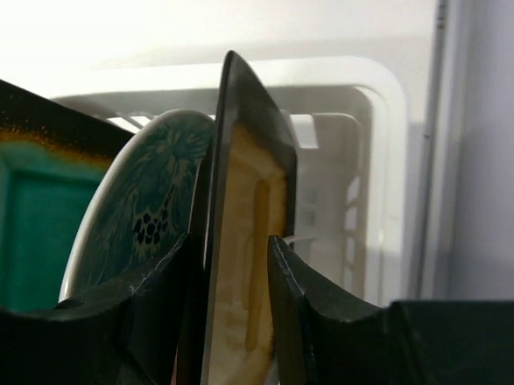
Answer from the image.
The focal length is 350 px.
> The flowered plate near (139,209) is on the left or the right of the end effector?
left
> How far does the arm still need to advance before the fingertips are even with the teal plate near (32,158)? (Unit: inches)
about 2.5 in
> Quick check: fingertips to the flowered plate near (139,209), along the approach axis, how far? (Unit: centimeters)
about 1.7 cm
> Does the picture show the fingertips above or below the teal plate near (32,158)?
below
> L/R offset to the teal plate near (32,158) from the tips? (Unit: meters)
left: 0.116 m
